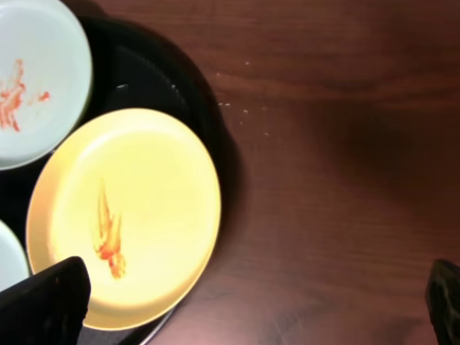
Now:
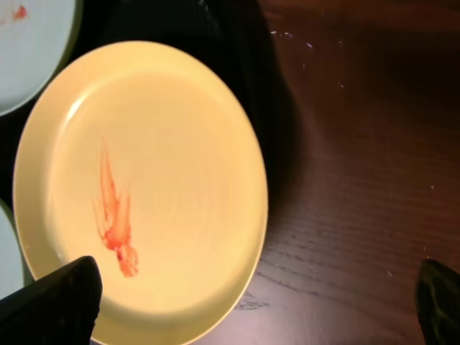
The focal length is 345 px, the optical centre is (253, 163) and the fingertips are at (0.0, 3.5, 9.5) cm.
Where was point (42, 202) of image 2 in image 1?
[49, 228]
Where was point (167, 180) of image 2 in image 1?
[150, 203]
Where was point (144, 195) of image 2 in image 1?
[132, 217]
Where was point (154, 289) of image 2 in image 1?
[137, 285]
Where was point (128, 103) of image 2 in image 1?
[124, 151]
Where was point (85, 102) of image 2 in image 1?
[91, 152]
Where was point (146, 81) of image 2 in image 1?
[138, 135]
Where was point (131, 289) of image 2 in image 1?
[120, 287]
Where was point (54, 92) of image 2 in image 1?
[68, 146]
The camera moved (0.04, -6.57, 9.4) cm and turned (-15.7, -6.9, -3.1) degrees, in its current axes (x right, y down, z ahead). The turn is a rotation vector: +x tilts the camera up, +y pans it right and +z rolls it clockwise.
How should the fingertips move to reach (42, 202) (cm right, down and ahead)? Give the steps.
Same point in image 1: (49, 228)
Lens distortion: small
Corrected for the turn = (49, 228) rotated by (15.7, 6.9, 3.1) degrees = (103, 122)
Parallax in y = 122 − 202 = -80 px
Pixels from centre = 122 − 163 = -41 px
Depth = (focal length × move down − pixels from centre × move ahead) ÷ parallax = (345 × (-6.57) − (-41) × 9.4) ÷ (-80) = (-2266.65 − (-385.4)) ÷ (-80) = -1881.25 ÷ (-80) = 23.5 cm
Right of the camera = (x − centre x) × depth ÷ focal length = (42 − 253) × 23.5 ÷ 345 = -14.4 cm
Down from the camera = (y − centre y) × depth ÷ focal length = (202 − 163) × 23.5 ÷ 345 = 2.7 cm
From the fingertips = (right, down, depth) − fingertips = (-14.4, 2.7, 23.5) − (0.0, 3.5, 9.5) = (-14.4, -0.8, 14.0) cm
Is that point where the fingertips would close? no
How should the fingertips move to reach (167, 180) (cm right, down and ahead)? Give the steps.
Same point in image 1: (150, 203)
Lens distortion: small
Corrected for the turn = (150, 203) rotated by (15.7, 6.9, 3.1) degrees = (194, 104)
Parallax in y = 104 − 180 = -76 px
Pixels from centre = 104 − 163 = -59 px
Depth = (focal length × move down − pixels from centre × move ahead) ÷ parallax = (345 × (-6.57) − (-59) × 9.4) ÷ (-76) = (-2266.65 − (-554.6)) ÷ (-76) = -1712.05 ÷ (-76) = 22.5 cm
Right of the camera = (x − centre x) × depth ÷ focal length = (167 − 253) × 22.5 ÷ 345 = -5.6 cm
Down from the camera = (y − centre y) × depth ÷ focal length = (180 − 163) × 22.5 ÷ 345 = 1.1 cm
From the fingertips = (right, down, depth) − fingertips = (-5.6, 1.1, 22.5) − (0.0, 3.5, 9.5) = (-5.6, -2.4, 13.0) cm
Is that point where the fingertips would close? no
